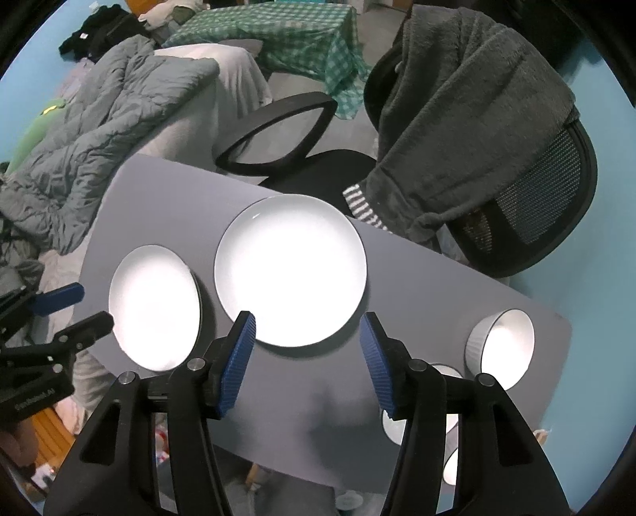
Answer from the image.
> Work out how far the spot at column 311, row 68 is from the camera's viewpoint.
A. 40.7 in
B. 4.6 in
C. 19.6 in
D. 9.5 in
A
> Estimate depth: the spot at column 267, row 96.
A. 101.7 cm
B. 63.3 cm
A
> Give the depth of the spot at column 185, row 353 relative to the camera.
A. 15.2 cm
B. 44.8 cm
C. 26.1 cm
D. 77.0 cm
C
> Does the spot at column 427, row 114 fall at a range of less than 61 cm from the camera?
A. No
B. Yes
B
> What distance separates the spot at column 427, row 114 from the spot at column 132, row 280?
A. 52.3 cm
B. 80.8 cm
A
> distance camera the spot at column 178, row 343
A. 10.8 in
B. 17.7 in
A
